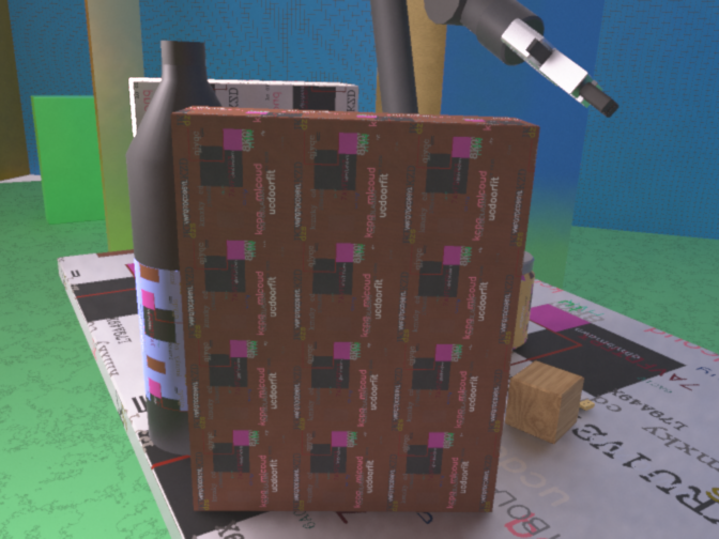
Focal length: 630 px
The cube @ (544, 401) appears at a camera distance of fifty-three centimetres.
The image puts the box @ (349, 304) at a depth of forty centimetres.
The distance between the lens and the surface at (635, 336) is seventy-six centimetres.
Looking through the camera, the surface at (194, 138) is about thirty-six centimetres away.
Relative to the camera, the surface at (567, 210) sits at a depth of one hundred ninety-eight centimetres.
